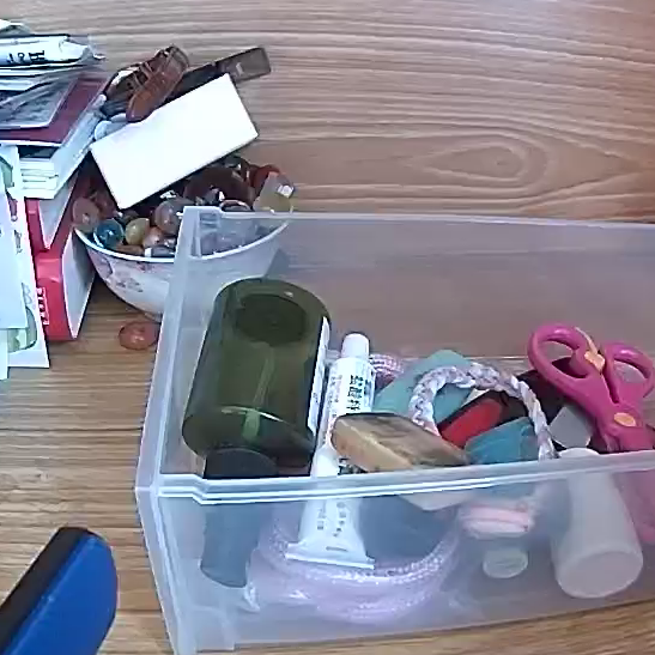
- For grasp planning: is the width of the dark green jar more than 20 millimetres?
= yep
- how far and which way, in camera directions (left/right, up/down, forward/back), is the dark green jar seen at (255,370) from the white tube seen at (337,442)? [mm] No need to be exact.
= 25 left, 20 up and 8 forward
